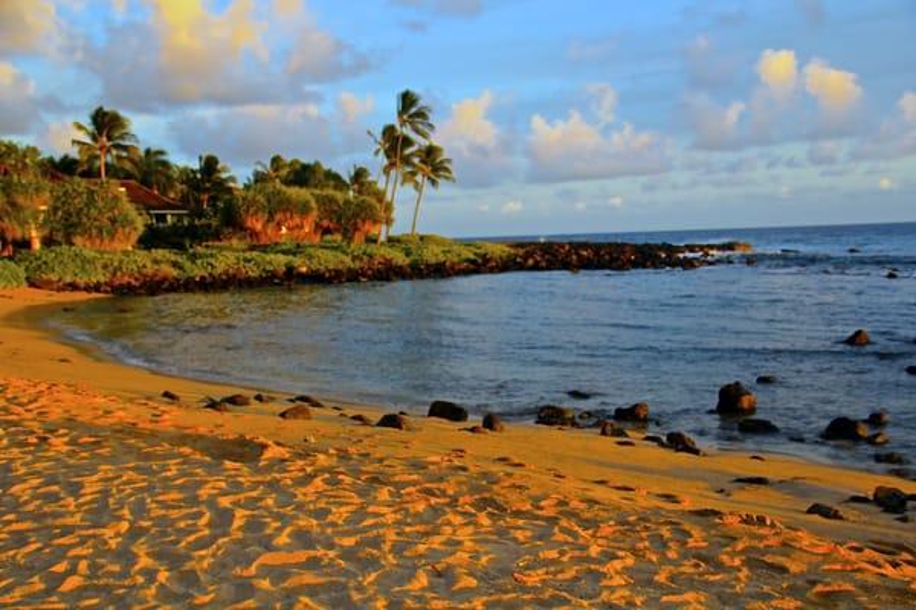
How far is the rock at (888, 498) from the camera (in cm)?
739.1
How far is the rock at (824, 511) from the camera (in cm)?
695.3
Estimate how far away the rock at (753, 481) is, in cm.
814.1
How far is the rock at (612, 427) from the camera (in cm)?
1047.3
